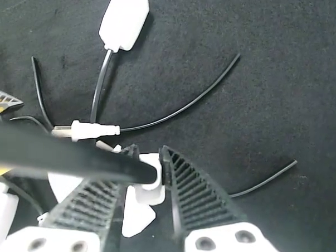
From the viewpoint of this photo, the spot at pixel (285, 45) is 0.228 metres away.
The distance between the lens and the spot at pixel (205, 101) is 0.222 metres.
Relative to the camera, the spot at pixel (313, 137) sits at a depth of 0.212 metres.
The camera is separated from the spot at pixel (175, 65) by 0.230 metres.
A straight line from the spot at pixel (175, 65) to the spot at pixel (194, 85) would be 0.025 metres long.
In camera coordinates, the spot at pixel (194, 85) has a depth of 0.226 metres.
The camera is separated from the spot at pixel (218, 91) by 0.224 metres.
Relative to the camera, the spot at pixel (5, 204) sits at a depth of 0.203 metres.
